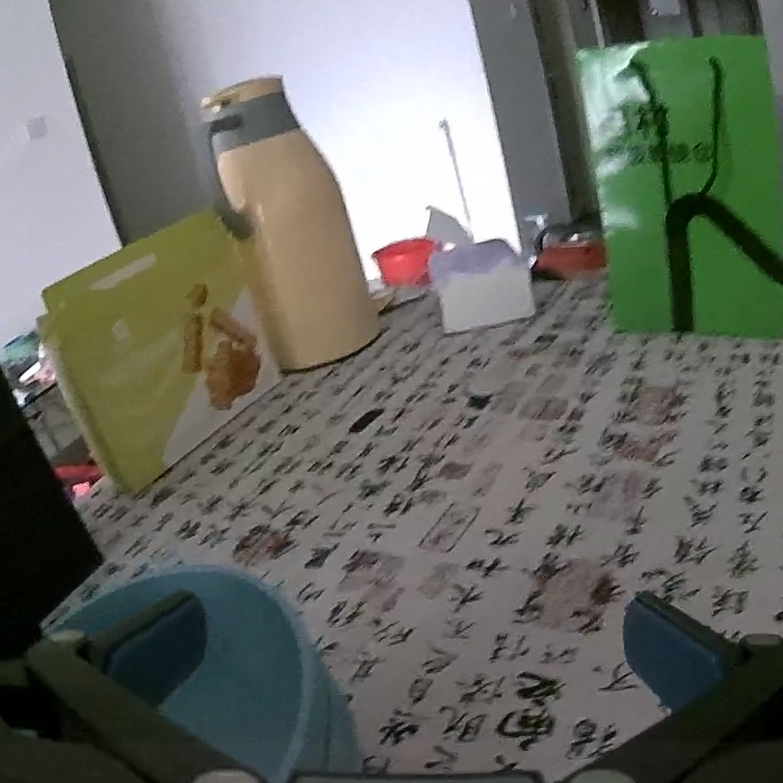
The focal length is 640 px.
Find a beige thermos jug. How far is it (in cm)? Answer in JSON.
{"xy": [283, 199], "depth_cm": 61.3}
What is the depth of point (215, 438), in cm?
60.8
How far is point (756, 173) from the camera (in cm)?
45.9
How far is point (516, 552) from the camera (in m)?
0.379
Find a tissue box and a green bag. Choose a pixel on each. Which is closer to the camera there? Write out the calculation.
Tissue box: pixel (480, 281), depth ≈ 65.8 cm
Green bag: pixel (681, 114), depth ≈ 46.4 cm
Comparison: 46.4 < 65.8
Closer: green bag
